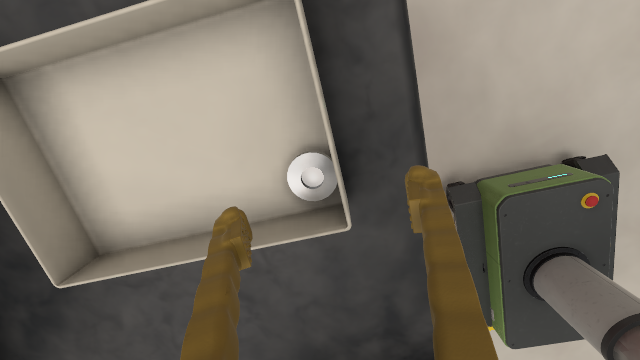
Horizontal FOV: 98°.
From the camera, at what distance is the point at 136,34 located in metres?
0.212

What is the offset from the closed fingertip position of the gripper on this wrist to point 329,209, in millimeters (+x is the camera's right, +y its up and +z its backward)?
(5, -11, -80)

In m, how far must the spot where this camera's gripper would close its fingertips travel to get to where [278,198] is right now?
0.095

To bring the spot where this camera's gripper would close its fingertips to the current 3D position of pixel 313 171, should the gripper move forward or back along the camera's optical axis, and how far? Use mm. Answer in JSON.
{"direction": "forward", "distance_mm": 70}

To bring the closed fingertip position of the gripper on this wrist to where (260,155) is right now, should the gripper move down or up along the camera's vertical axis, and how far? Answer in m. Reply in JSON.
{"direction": "up", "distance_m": 0.037}

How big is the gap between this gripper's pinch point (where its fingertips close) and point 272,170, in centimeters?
9.3

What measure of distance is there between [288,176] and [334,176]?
0.040 meters

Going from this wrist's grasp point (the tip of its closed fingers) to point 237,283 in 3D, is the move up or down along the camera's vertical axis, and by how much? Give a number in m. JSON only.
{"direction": "down", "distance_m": 0.029}

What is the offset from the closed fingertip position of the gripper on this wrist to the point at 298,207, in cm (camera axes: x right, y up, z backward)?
(-2.4, -1.0, -8.8)

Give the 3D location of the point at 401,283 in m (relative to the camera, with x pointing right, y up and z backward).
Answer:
(0.083, -0.105, -0.285)

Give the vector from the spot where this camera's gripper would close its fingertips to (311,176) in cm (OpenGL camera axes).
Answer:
(-1.1, 1.8, -7.2)

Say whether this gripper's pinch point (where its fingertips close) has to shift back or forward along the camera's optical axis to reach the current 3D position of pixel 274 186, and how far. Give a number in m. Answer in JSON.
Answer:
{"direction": "forward", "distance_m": 0.082}

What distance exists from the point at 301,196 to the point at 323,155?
0.137ft

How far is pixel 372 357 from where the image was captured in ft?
1.038

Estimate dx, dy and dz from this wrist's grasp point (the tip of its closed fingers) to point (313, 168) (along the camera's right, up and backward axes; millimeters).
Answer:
(-9, 25, -69)

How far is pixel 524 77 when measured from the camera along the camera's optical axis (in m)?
0.928

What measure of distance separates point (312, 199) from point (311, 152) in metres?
0.042

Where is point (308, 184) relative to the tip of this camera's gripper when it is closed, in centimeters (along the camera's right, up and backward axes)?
(-1.4, 1.1, -7.4)

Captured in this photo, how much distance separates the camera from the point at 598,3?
85.6 centimetres

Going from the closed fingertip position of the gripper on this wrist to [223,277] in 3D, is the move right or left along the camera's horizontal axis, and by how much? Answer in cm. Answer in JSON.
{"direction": "left", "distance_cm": 4.1}
